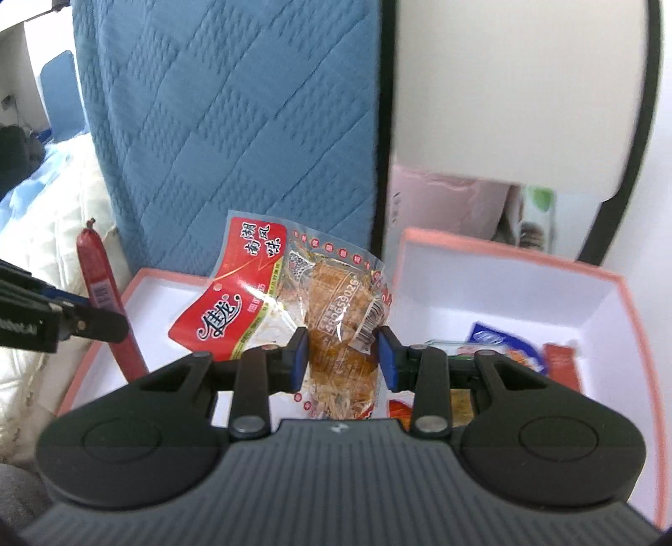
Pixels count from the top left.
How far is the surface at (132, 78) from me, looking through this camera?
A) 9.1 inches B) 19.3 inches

A

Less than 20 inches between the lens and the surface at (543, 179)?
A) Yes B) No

A

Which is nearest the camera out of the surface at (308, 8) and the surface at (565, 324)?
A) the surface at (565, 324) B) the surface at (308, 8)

B

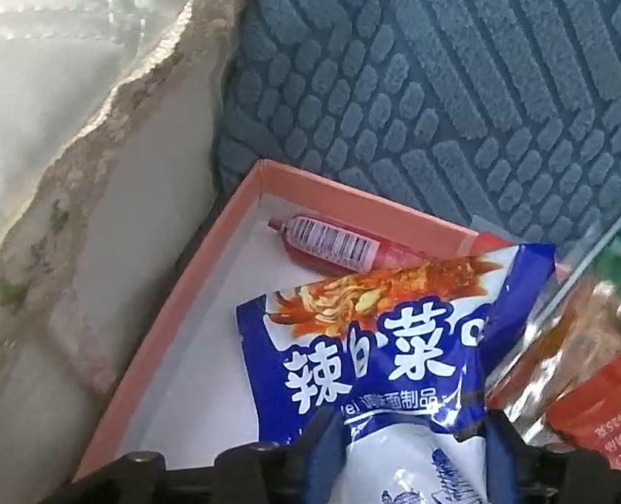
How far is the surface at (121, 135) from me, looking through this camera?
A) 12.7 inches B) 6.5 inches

B

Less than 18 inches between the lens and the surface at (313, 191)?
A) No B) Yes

B

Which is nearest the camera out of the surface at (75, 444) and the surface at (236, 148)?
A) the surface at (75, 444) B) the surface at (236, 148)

A

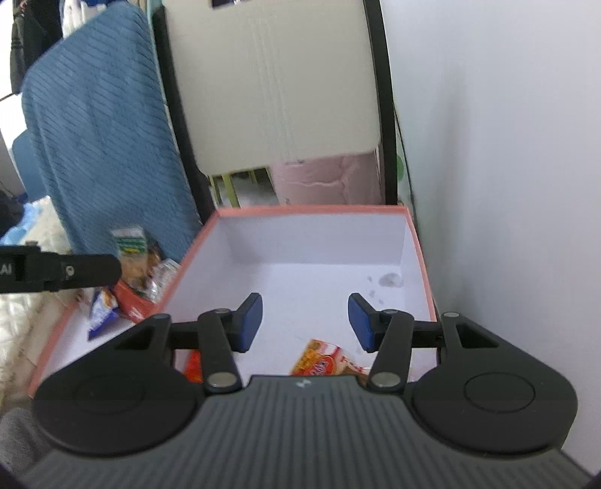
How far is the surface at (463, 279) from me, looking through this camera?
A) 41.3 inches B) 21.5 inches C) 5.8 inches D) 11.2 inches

B

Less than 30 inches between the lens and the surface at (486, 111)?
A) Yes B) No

A

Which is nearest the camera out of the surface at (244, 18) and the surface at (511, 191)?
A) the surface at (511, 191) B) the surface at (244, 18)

B

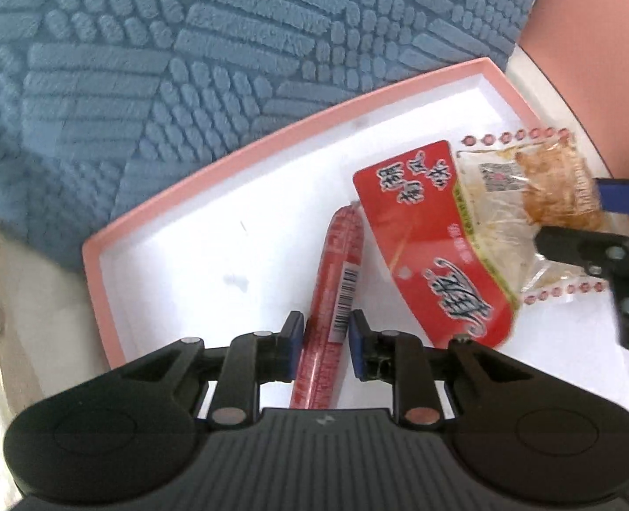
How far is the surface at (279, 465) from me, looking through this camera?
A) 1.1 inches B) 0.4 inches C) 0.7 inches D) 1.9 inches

D

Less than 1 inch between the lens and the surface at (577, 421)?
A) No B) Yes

A

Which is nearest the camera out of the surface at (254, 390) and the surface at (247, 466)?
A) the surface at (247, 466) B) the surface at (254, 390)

A

